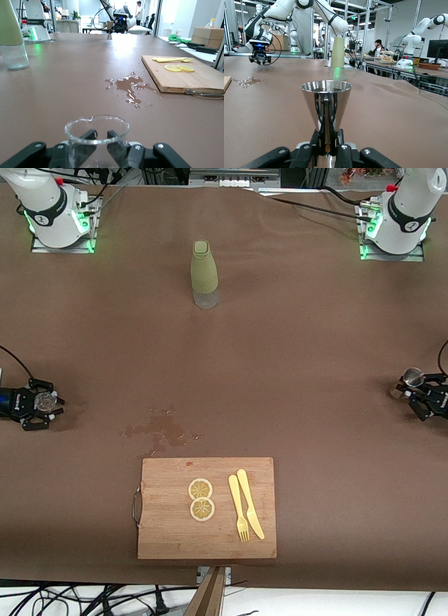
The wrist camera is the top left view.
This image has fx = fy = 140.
3D distance between the surface at (81, 130) and the surface at (64, 69): 0.387 metres
3D distance between the surface at (4, 76) and the surface at (144, 84): 0.425 metres
3D distance between the surface at (59, 66) and the surface at (41, 20): 0.633 metres
the surface at (64, 69) z distance from camera: 0.488 metres
range to the surface at (4, 76): 0.420 metres
viewer distance to the surface at (81, 130): 0.139 metres
farther object (the surface at (59, 66) | the surface at (41, 20)): the surface at (41, 20)
